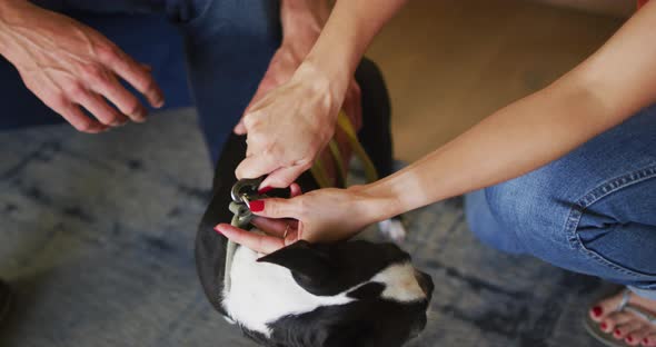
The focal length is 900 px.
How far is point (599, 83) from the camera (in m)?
0.848
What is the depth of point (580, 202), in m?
0.969
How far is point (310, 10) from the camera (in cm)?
115.2
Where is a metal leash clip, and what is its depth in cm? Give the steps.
Pixel: (244, 200)
Edge pixels: (236, 226), (251, 178)
Span in the image = sqrt((251 - 236)^2 + (226 - 178)^2) = 50 px
Actual span ≈ 5.3 cm
Distance = focal length * actual span / span in the image = 900 * 5.3 / 50 = 95.4 cm
